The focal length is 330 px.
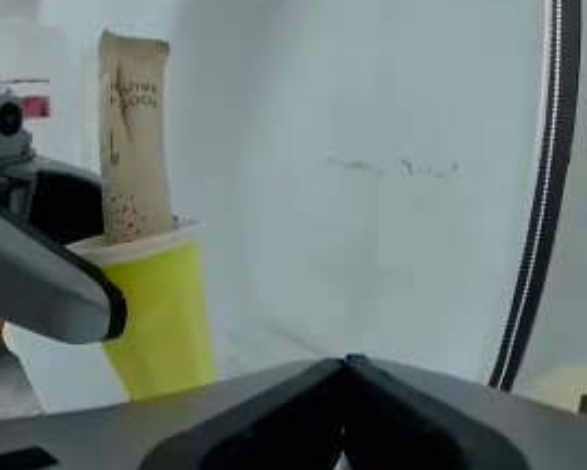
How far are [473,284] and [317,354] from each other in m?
0.19

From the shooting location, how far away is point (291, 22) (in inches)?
10.15

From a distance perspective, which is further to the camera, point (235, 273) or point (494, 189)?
point (235, 273)

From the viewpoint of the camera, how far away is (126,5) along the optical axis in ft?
1.76

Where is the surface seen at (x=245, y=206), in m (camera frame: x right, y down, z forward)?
(-0.053, -0.031, 0.365)

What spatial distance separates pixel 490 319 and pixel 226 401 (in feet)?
0.62

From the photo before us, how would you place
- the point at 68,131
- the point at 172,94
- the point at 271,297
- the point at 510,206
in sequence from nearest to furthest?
the point at 510,206 → the point at 271,297 → the point at 172,94 → the point at 68,131

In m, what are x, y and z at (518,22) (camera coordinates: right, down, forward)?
(0.124, -0.118, 0.133)

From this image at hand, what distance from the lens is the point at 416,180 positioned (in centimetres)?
20.8

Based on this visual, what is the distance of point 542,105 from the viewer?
5.62 inches

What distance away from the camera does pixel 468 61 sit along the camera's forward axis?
161 millimetres

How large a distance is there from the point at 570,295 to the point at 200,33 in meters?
0.48

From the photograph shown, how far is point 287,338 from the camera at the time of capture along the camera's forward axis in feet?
1.20

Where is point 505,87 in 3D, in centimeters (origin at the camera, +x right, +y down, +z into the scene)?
(12.0, -8.3, 15.0)

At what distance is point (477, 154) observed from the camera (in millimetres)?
173

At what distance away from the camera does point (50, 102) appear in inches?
28.75

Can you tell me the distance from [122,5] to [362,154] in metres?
0.66

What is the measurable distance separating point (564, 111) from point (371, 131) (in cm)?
13.2

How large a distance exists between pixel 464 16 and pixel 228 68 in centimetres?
26.2

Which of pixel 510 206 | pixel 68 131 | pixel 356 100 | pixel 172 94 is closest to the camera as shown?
pixel 510 206

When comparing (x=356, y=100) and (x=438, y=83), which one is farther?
(x=356, y=100)

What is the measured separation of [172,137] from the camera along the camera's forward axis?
0.47m

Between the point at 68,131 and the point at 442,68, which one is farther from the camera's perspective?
the point at 68,131
